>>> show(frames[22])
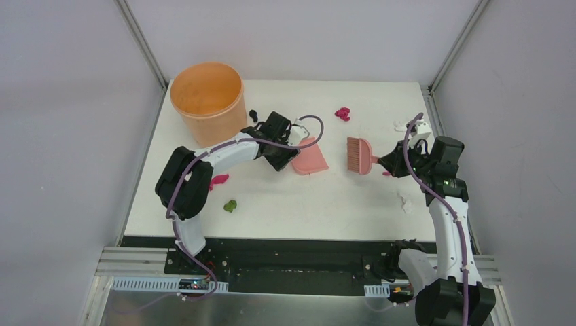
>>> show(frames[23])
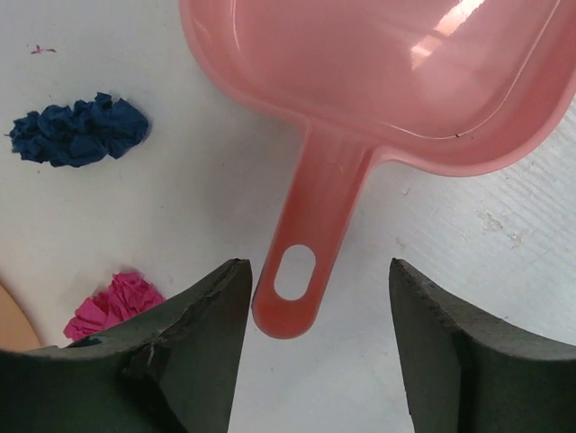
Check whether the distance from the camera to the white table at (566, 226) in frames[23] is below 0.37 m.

Yes.

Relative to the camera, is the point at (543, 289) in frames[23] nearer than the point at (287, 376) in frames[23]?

Yes.

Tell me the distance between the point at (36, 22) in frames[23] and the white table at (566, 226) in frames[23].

Around 0.254 m, point to point.

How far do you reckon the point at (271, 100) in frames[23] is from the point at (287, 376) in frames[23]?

Roughly 0.152 m.

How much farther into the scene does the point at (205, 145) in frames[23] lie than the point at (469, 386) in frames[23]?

0.122 m farther.

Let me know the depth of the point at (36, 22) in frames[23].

Roughly 0.184 m.

